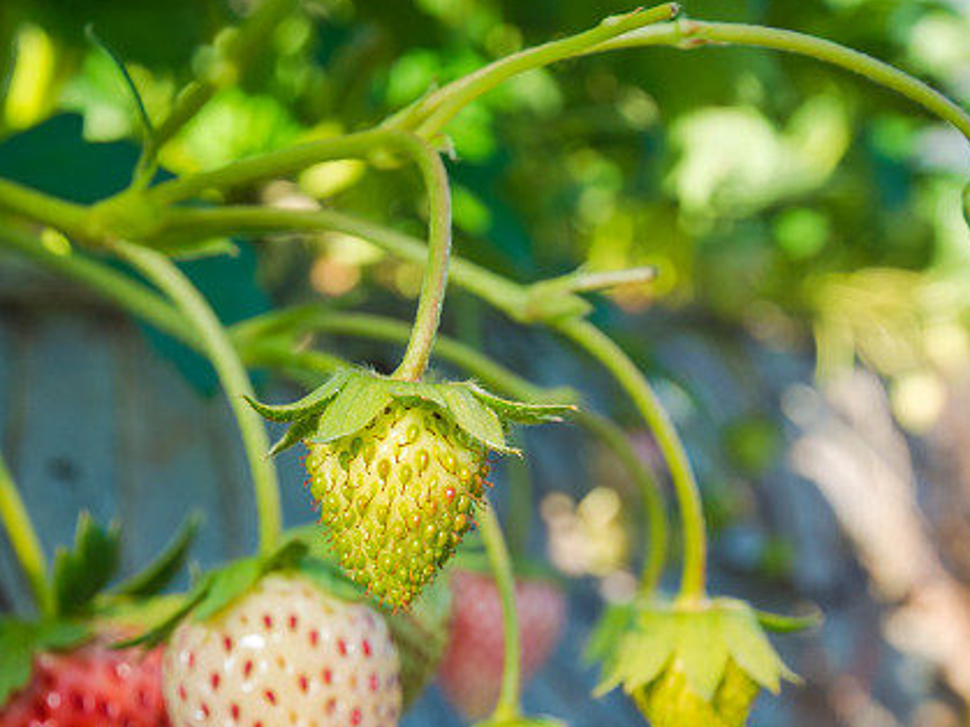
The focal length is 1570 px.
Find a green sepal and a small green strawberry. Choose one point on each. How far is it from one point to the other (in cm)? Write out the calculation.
Green sepal: at (380, 390), depth: about 16.4 cm
Small green strawberry: at (399, 468), depth: about 16.5 cm
Difference in the image plane: about 0.8 cm
Depth difference = 16.5 - 16.4 = 0.1 cm
Distance = sqrt(difference in the image plane^2 + depth difference^2) = sqrt(0.8^2 + 0.1^2) = 0.8 cm
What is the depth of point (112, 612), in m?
0.222
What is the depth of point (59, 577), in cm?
21.5
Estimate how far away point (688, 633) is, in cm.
21.3
